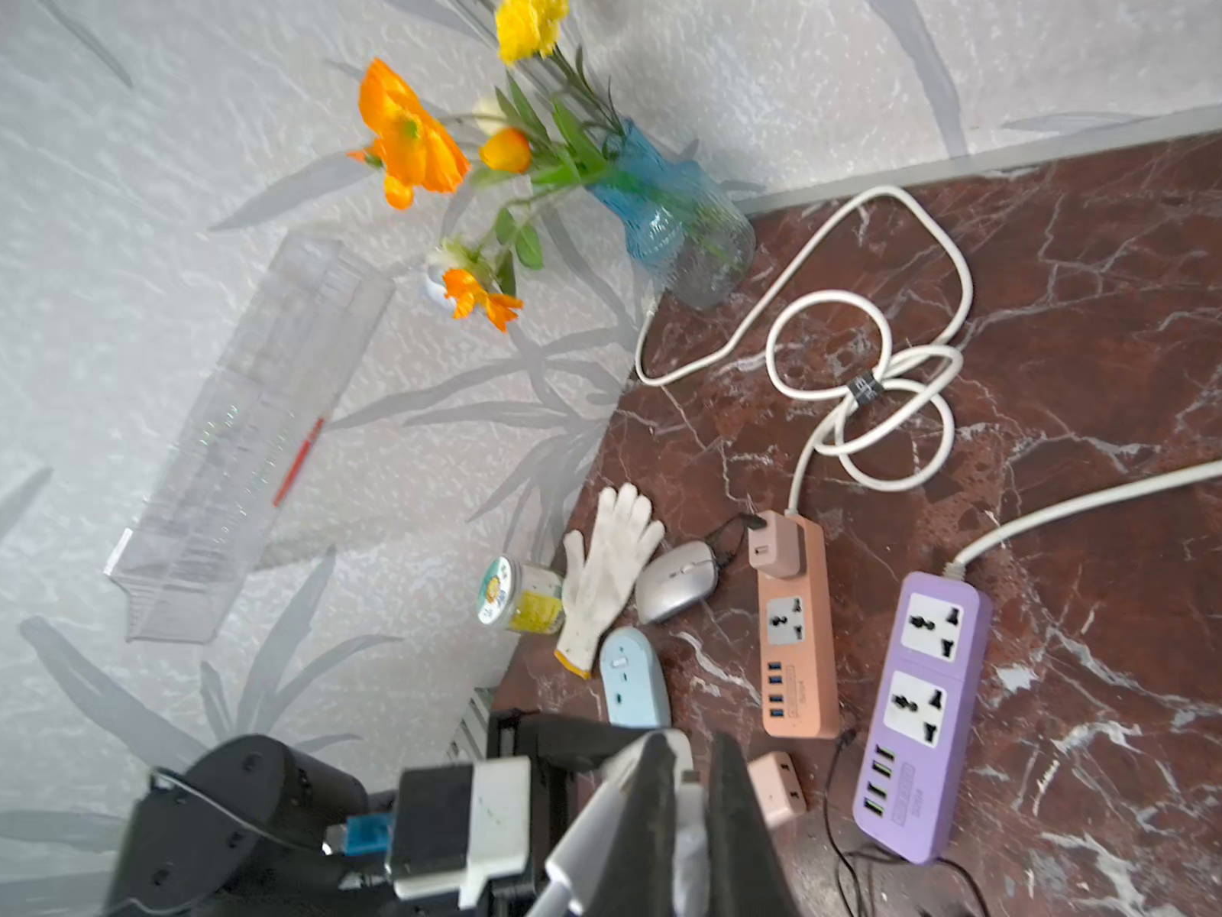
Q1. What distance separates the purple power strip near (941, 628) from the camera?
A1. about 33.6 cm

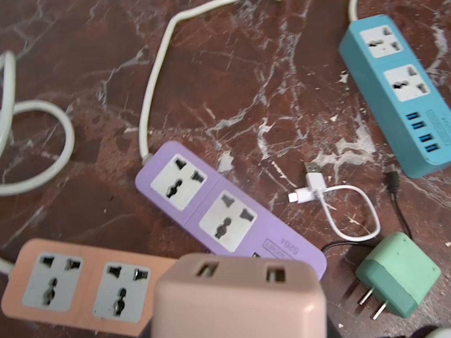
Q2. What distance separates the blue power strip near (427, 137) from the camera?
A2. about 25.4 cm

